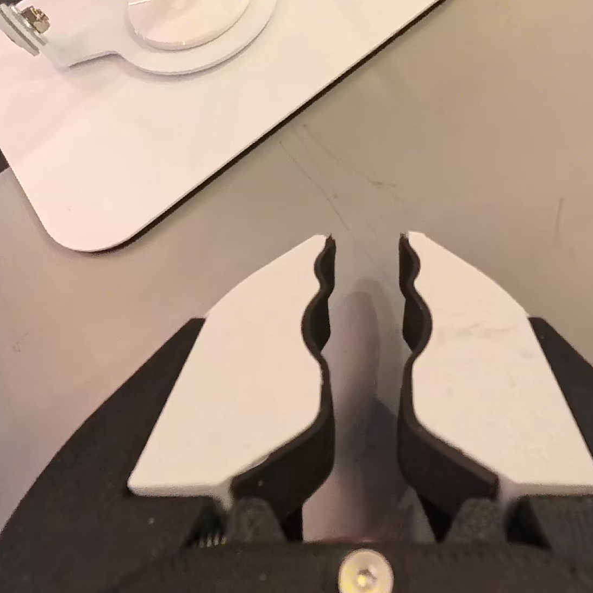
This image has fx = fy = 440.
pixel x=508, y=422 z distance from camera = 67 mm
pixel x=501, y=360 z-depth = 78 mm
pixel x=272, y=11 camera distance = 199 mm
